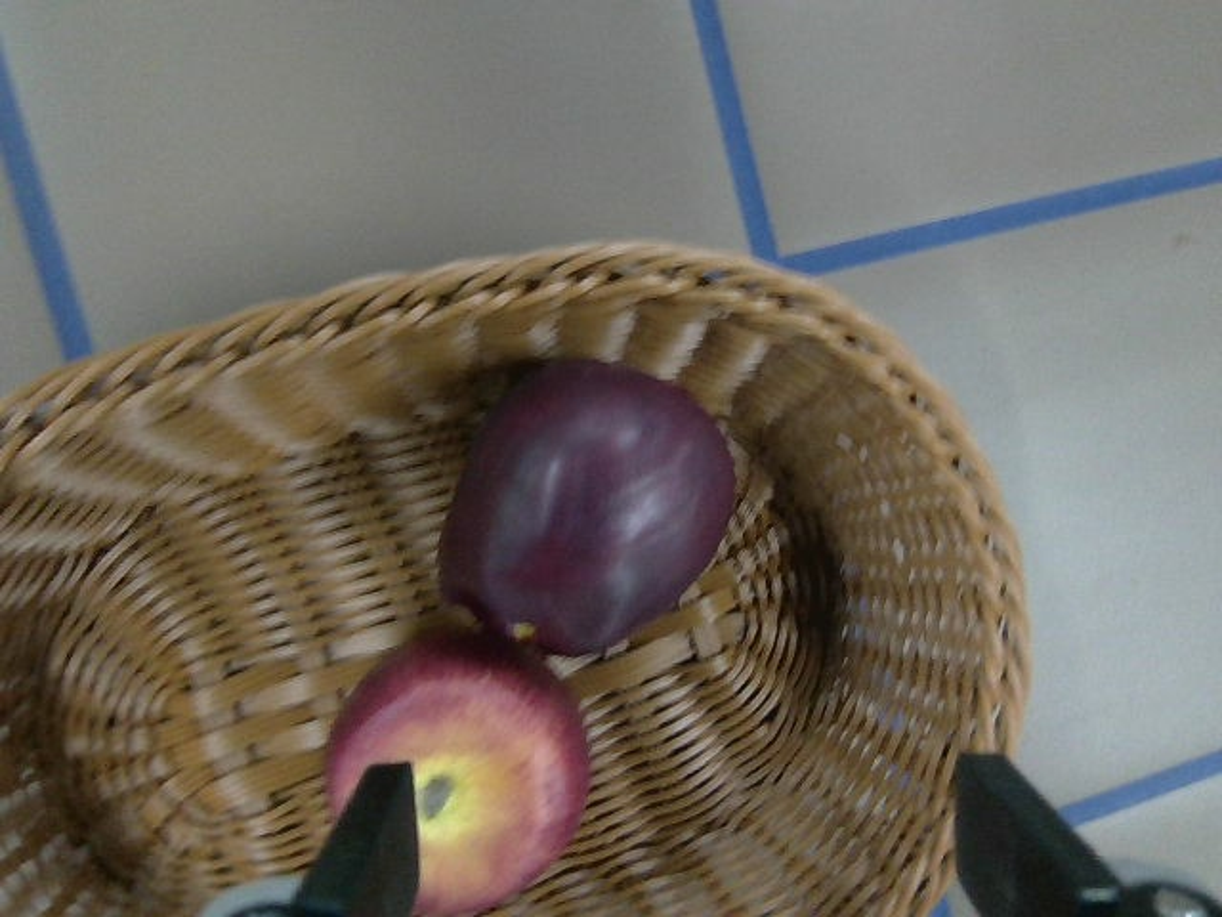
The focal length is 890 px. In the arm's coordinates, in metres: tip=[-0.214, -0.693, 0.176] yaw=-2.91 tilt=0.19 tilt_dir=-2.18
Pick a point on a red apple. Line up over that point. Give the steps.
Red apple: pixel (464, 705)
Where the gripper would land: (588, 627)
Error right in the image ≈ -0.041 m
Error up in the image ≈ -0.007 m
Image right, in the arm's axes = (cos(yaw), sin(yaw)) = (cos(-2.91), sin(-2.91)) = (-0.973, -0.230)
Image up, in the arm's axes = (-sin(yaw), cos(yaw)) = (0.230, -0.973)
Move = error right × image right + error up × image up = -0.041 × (-0.973, -0.230) + (-0.007) × (0.230, -0.973) = (0.038, 0.016) m
Target = tip + move = (-0.214, -0.693) + (0.038, 0.016) = (-0.176, -0.677) m
Distance to move = √(0.038² + 0.016²) = 0.041 m
Already lined up (within 0.02 m)? 0.041 ≥ 0.02, so no
